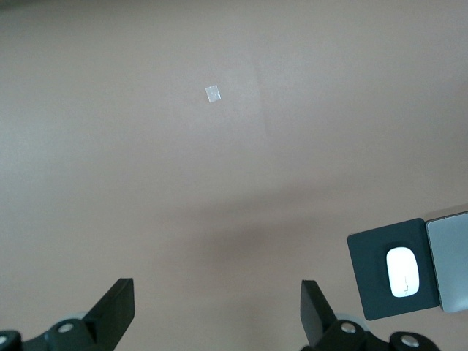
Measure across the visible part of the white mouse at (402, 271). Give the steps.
Real size: about 5.8 cm
Edges: (388, 273), (417, 269)
Size in the image = sqrt((417 - 388)^2 + (273 - 269)^2) = 29 px
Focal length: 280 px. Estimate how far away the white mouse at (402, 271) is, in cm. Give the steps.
Distance = focal length * real size / size in the image = 280 * 5.8 / 29 = 56.0 cm
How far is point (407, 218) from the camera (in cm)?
58.9
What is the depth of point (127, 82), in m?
0.58
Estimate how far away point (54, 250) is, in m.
0.65
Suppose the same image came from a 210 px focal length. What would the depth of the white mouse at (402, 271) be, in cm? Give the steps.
Distance = focal length * real size / size in the image = 210 * 5.8 / 29 = 42.0 cm
